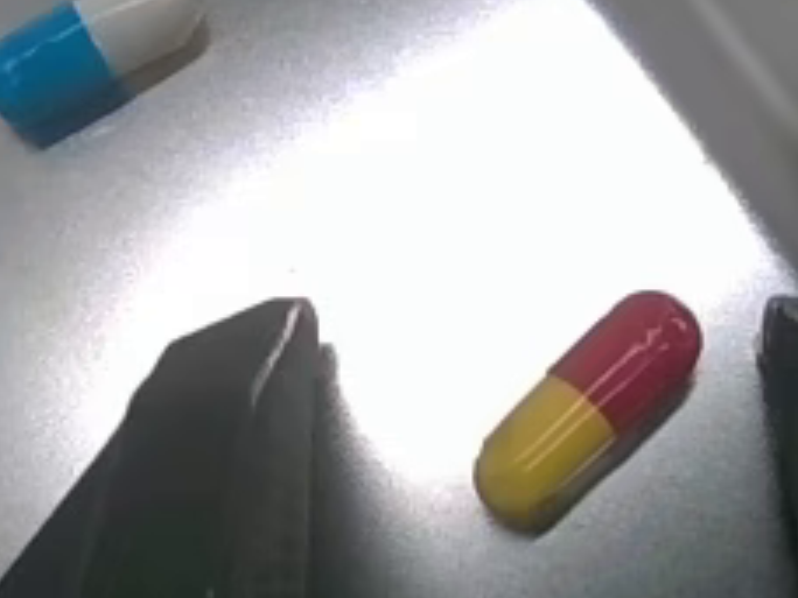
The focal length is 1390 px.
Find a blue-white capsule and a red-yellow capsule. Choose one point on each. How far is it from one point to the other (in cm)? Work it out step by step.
Blue-white capsule: at (61, 68), depth: about 11.1 cm
Red-yellow capsule: at (614, 382), depth: about 9.8 cm
Offset in the image plane: about 4.9 cm
Depth offset = 11.1 - 9.8 = 1.3 cm
Total distance = sqrt(offset in the image plane^2 + depth offset^2) = sqrt(4.9^2 + 1.3^2) = 5.1 cm
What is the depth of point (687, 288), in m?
0.106
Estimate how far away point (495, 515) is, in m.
0.102
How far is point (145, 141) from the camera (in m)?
0.115
